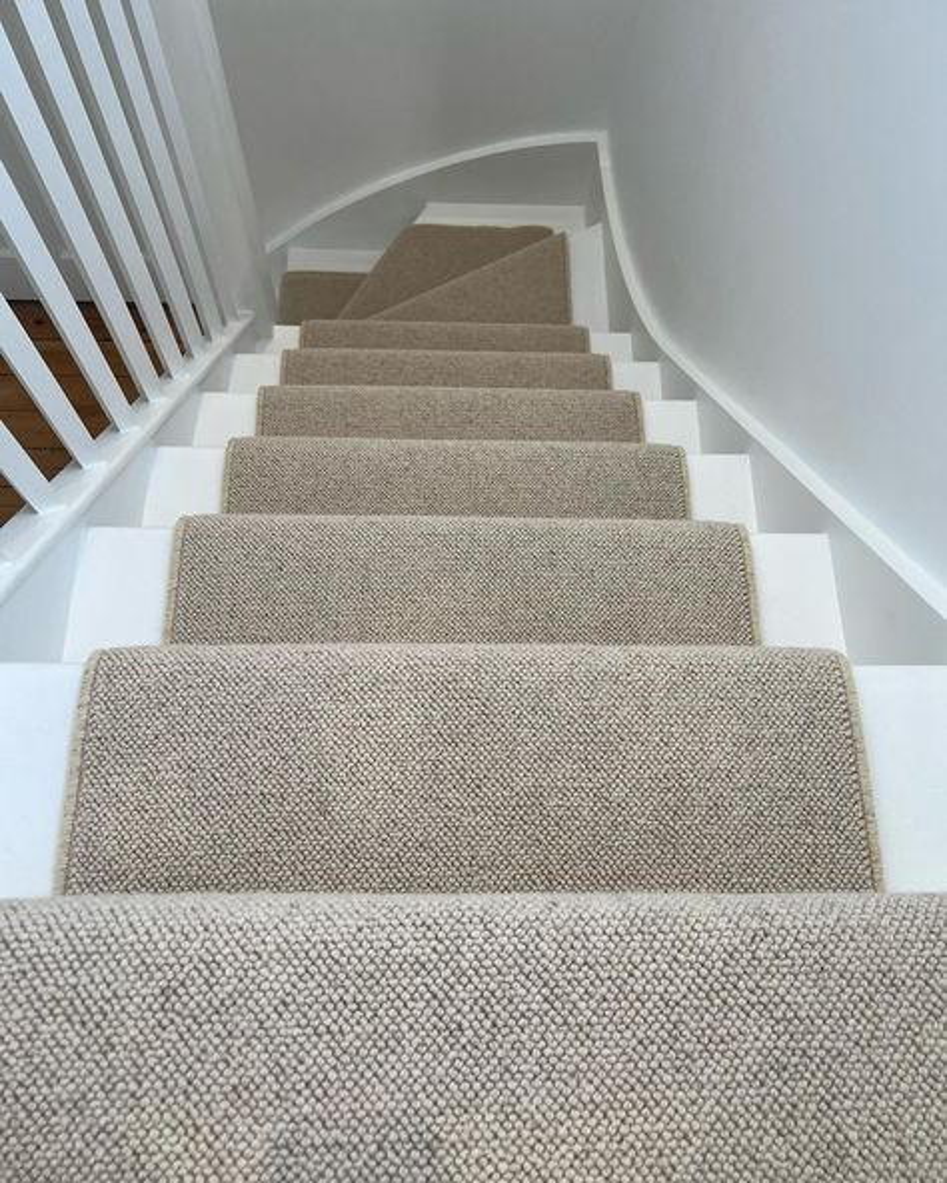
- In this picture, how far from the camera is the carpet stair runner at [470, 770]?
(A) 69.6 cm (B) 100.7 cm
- B
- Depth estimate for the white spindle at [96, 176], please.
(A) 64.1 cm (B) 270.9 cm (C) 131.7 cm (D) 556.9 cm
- C
